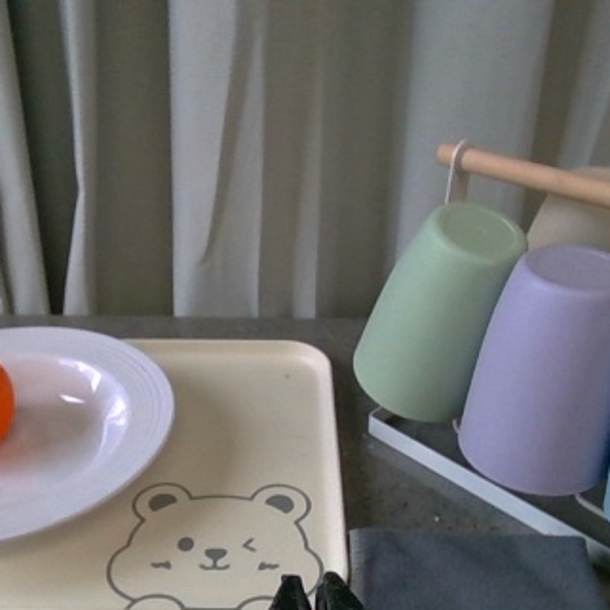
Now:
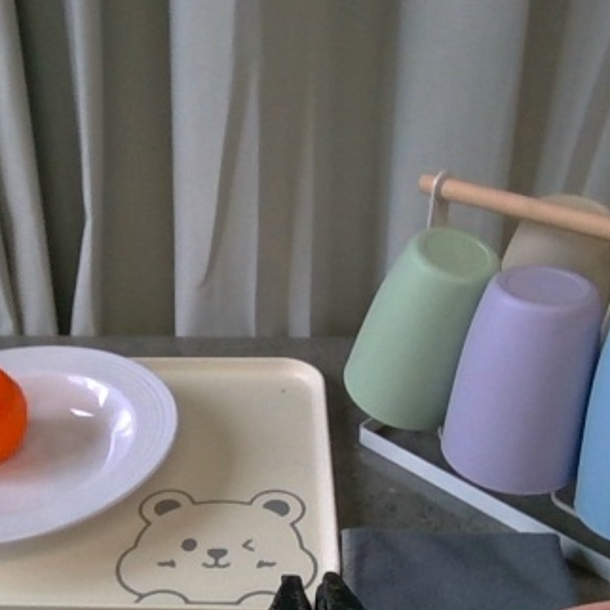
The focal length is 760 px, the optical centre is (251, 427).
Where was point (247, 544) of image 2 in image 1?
[248, 544]
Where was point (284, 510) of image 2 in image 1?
[287, 506]
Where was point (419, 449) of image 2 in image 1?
[432, 441]
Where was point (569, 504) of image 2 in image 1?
[597, 505]
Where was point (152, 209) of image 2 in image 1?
[149, 182]
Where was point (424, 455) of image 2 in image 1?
[439, 448]
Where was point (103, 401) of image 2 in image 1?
[95, 387]
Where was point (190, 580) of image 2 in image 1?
[187, 583]
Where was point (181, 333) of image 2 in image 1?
[180, 313]
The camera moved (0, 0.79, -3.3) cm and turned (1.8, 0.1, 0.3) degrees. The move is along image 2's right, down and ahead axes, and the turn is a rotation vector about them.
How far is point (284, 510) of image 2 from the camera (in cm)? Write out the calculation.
In image 1: (287, 506)
Lens distortion: small
Corrected for the turn = (287, 506) rotated by (-1.8, -0.1, -0.3) degrees = (286, 530)
Parallax in y = 530 - 510 = 20 px
Pixels from centre = 530 - 427 = 103 px
Depth = (focal length * move down - pixels from centre * move ahead) / parallax = (760 * 0.79 - 103 * (-3.3)) / 20 = (600.4 - (-339.9)) / 20 = 940.3 / 20 = 47.0 cm
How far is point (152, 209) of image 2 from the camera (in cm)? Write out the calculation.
In image 1: (149, 182)
Lens distortion: small
Corrected for the turn = (149, 182) rotated by (-1.8, -0.1, -0.3) degrees = (147, 209)
Parallax in x = 147 - 152 = -5 px, too small to triangulate
Estimated depth ≈ 63.1 cm
